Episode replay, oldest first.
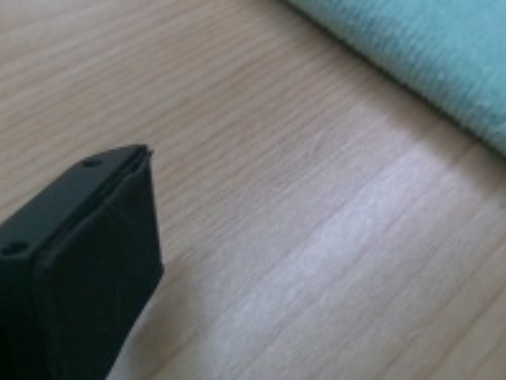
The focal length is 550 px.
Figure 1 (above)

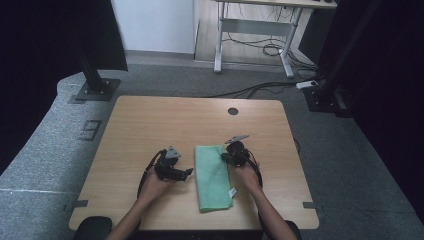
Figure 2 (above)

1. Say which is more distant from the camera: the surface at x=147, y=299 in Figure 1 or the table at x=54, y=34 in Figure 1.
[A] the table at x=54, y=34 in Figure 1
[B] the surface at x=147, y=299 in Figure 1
[A] the table at x=54, y=34 in Figure 1
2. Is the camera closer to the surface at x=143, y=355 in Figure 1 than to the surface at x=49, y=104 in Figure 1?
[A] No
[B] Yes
[B] Yes
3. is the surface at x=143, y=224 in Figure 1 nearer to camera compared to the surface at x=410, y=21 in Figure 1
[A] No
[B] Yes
[B] Yes
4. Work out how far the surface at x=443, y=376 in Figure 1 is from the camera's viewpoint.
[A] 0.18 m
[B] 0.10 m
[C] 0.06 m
[B] 0.10 m
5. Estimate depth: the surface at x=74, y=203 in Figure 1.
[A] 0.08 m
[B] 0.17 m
[A] 0.08 m
